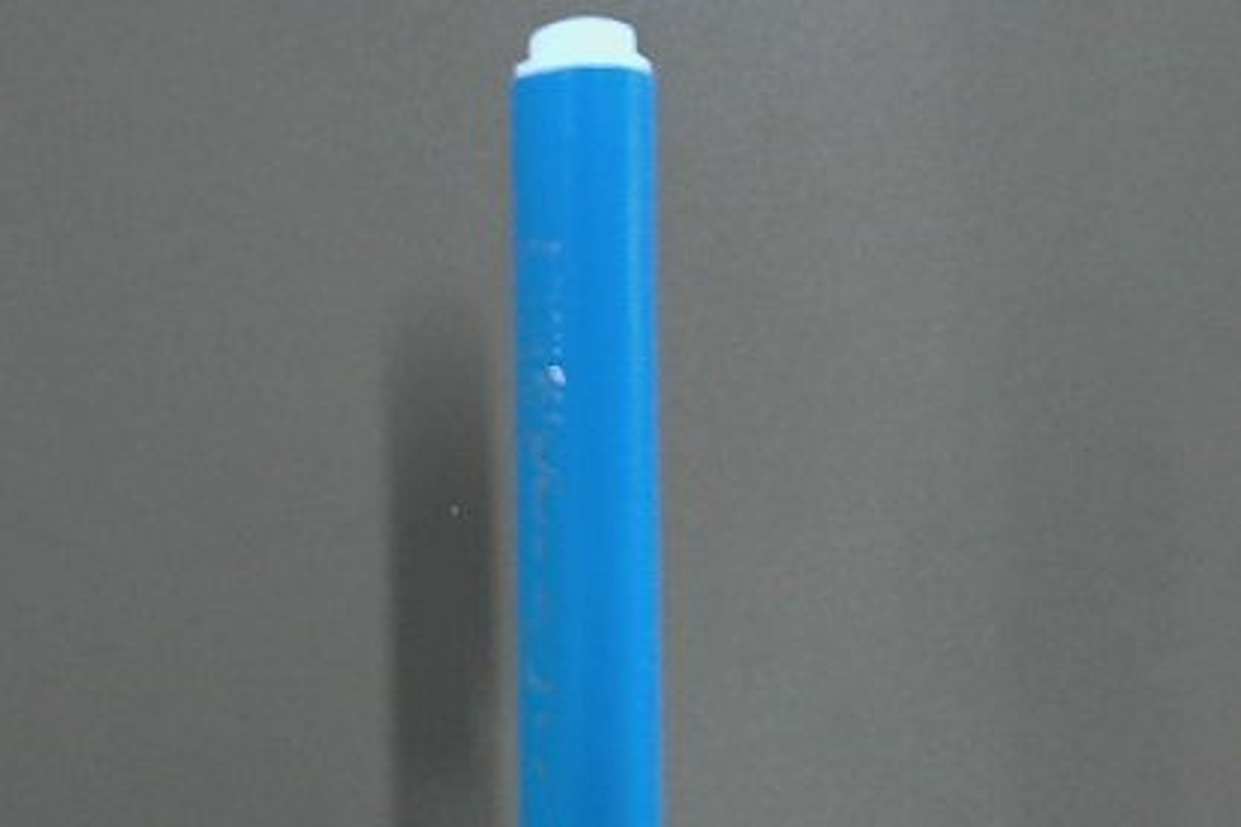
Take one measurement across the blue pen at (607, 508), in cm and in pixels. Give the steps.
Physical span ~ 1.4 cm
Endpoints: (520, 509), (657, 508)
Span in pixels = sqrt((657 - 520)**2 + (509 - 508)**2) = 137 px
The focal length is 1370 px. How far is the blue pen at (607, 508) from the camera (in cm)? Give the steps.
Distance from the camera = focal length * physical span / span in pixels = 1370 * 1.4 / 137 = 14.0 cm
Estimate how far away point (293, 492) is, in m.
0.206
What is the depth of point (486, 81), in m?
0.212
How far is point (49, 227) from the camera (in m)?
0.210
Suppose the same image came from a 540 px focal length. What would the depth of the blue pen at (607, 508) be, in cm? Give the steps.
Distance from the camera = focal length * physical span / span in pixels = 540 * 1.4 / 137 = 5.5 cm
